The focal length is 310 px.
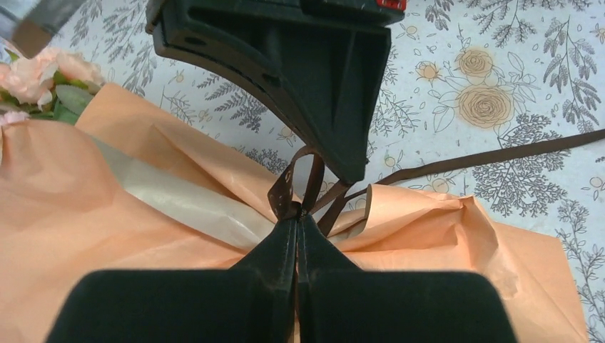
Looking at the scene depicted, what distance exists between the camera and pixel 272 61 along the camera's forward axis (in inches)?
4.77

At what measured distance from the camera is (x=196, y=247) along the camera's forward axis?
215mm

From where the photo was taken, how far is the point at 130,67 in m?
0.344

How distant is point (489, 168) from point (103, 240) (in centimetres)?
28.6

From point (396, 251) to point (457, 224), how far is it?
0.038 meters

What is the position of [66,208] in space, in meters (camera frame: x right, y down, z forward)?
(-0.166, 0.023, 0.213)

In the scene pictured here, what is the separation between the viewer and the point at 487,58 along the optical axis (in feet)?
0.845

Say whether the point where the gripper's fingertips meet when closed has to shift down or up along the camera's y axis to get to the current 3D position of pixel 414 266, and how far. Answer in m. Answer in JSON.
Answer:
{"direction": "down", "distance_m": 0.028}

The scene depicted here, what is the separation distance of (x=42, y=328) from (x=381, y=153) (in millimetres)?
264

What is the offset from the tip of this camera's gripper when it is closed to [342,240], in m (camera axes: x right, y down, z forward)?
(0.024, 0.019, 0.028)

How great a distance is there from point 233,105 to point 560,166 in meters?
0.272

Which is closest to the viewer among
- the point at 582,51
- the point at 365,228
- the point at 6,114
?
the point at 365,228

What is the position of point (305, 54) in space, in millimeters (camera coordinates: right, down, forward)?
(1, -52, 133)

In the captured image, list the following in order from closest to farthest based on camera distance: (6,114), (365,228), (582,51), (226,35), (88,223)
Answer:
(226,35)
(365,228)
(88,223)
(582,51)
(6,114)

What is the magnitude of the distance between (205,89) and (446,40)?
234mm

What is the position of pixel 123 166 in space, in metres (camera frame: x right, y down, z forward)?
(-0.118, -0.006, 0.198)

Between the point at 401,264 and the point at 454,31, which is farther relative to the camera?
the point at 454,31

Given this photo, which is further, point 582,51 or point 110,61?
point 110,61

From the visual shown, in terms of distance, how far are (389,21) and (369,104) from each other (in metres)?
0.040

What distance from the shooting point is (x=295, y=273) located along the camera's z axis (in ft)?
0.256

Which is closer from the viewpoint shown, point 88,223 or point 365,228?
point 365,228

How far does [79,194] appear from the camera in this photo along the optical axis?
0.209m

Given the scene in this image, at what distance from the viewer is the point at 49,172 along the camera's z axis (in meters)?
0.203

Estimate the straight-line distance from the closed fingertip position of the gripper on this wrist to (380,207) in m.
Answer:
0.040

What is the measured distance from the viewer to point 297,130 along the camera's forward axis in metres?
0.158

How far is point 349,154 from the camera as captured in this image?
166 millimetres

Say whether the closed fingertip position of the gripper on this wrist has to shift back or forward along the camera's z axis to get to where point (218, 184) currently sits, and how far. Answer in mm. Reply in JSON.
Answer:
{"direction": "forward", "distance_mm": 70}
